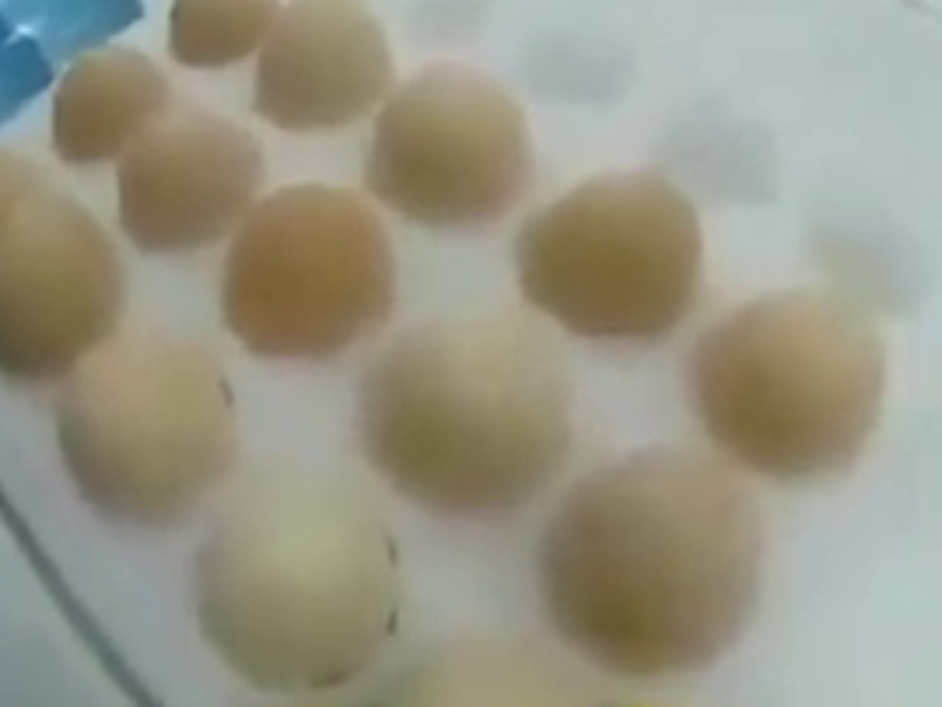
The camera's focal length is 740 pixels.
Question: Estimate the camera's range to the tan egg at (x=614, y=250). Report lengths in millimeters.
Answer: Estimated at 163 mm.

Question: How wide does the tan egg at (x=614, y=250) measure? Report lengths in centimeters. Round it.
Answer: About 4 cm, judging by the image.

